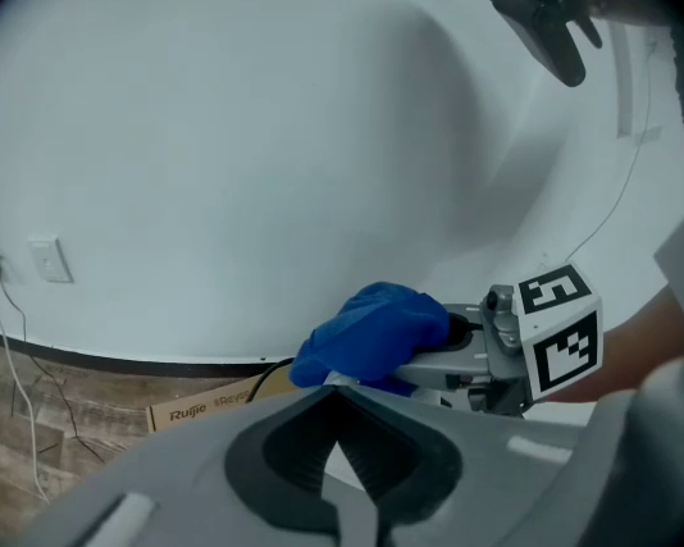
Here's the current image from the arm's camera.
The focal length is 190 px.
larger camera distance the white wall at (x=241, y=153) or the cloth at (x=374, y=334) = white wall
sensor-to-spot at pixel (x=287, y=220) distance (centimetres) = 29
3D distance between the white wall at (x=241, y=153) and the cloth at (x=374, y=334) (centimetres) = 26
